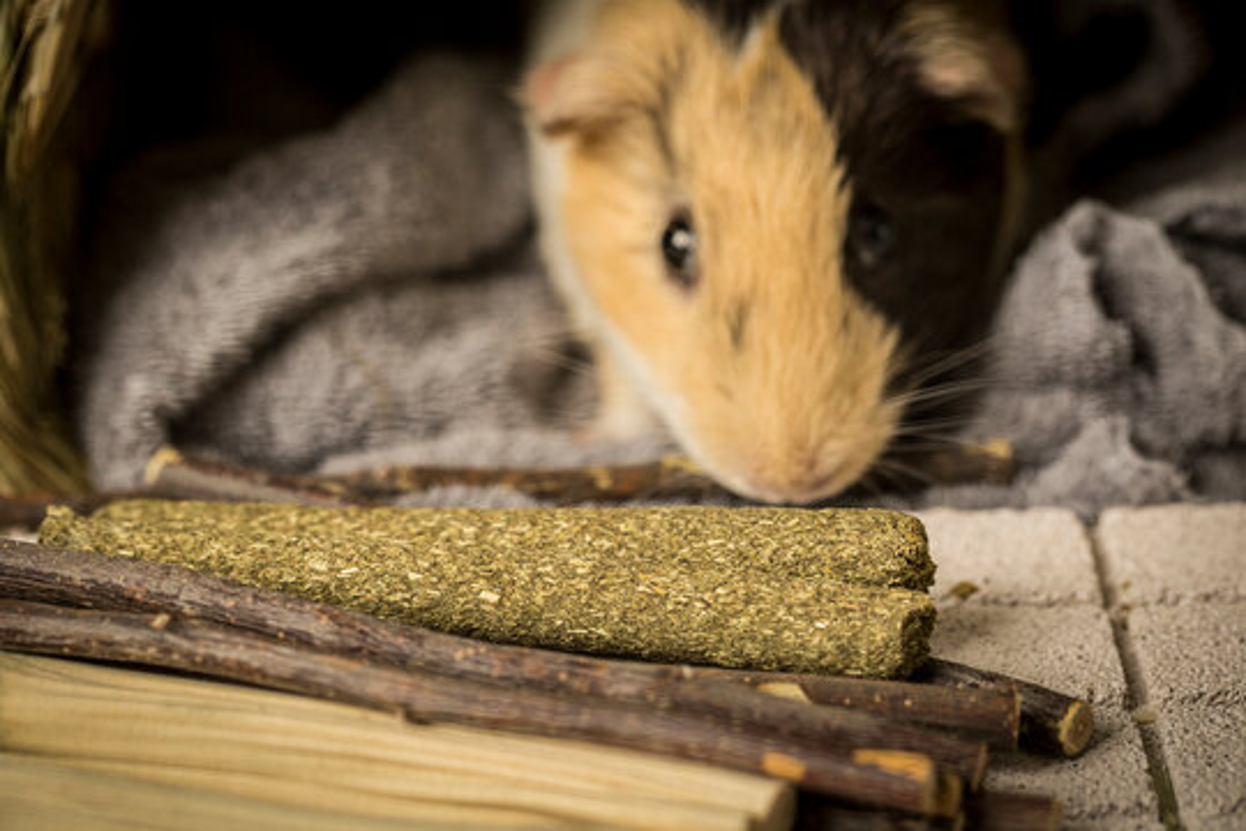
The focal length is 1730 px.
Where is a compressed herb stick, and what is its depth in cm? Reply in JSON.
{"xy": [575, 578], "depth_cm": 25.2}
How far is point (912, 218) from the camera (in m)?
0.34
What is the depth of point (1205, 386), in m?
0.33
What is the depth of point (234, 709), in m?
0.24
